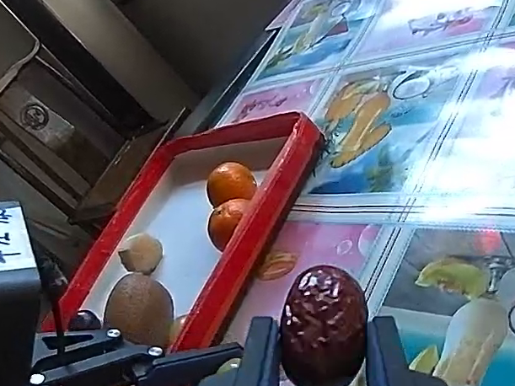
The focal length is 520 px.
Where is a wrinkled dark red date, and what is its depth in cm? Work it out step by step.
Position in the image: (322, 324)
Edges: (280, 328), (365, 328)
Size in pixels = 365 - 280 = 85 px
Physical size ≈ 2.0 cm
Depth = focal length × physical size / size in pixels = 520 × 2.0 / 85 = 12.2 cm
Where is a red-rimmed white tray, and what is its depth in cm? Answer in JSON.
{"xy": [167, 206], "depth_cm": 44.5}
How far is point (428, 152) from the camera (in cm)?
28.1
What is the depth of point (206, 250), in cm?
35.3
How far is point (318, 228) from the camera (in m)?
0.299
